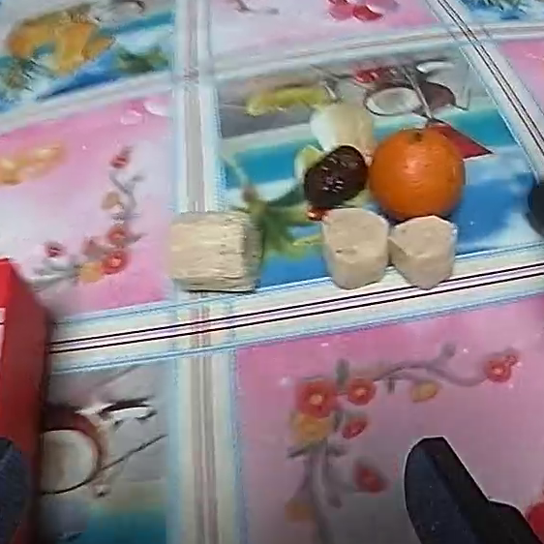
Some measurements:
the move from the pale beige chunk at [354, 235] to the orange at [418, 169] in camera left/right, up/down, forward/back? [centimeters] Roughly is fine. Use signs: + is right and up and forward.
2, 2, 0

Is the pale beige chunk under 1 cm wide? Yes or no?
no

